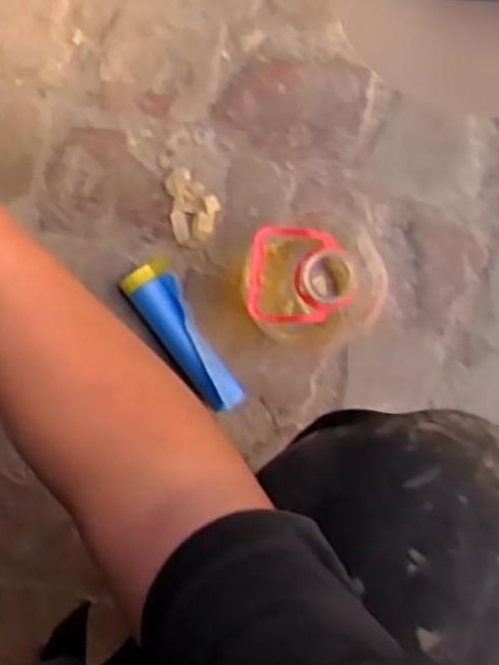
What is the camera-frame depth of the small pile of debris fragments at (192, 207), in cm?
77.4
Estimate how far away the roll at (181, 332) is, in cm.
77.0
